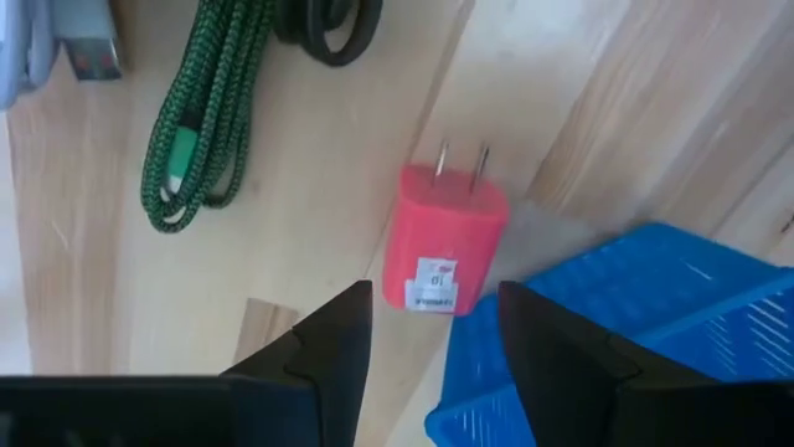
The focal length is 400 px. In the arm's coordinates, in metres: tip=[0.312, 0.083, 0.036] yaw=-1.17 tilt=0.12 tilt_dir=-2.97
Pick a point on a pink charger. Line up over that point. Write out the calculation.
Pink charger: at (453, 210)
Spot straight below the gripper: (434, 264)
Error right in the image: about 0.004 m
Error up in the image: about 0.018 m
Image right, in the arm's axes = (cos(yaw), sin(yaw)) = (cos(-1.17), sin(-1.17)) = (0.390, -0.921)
Image up, in the arm's axes = (-sin(yaw), cos(yaw)) = (0.921, 0.390)
Move = error right * image right + error up * image up = 0.004 * (0.390, -0.921) + 0.018 * (0.921, 0.390) = (0.018, 0.003) m
Goal = tip + move = (0.312, 0.083) + (0.018, 0.003) = (0.330, 0.086) m
Distance to move = sqrt(0.018^2 + 0.003^2) = 0.018 m
Lined up already (within 0.02 m)? 0.018 < 0.02, so yes
